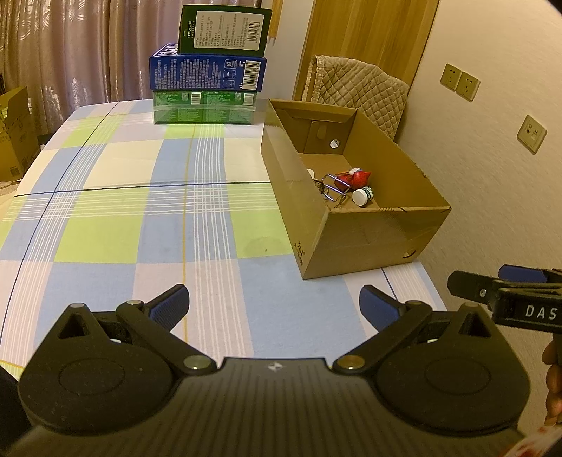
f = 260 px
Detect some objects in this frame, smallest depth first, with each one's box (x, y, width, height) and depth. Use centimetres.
- brown cardboard box: [261, 100, 190, 179]; 29.8 cm
- white bottle: [352, 187, 22, 20]; 48.0 cm
- blue box: [149, 43, 117, 48]; 50.4 cm
- green box: [153, 91, 104, 33]; 57.8 cm
- wall socket: [456, 72, 24, 30]; 63.0 cm
- wall socket: [440, 64, 22, 27]; 68.3 cm
- beige quilted chair: [302, 56, 107, 83]; 77.1 cm

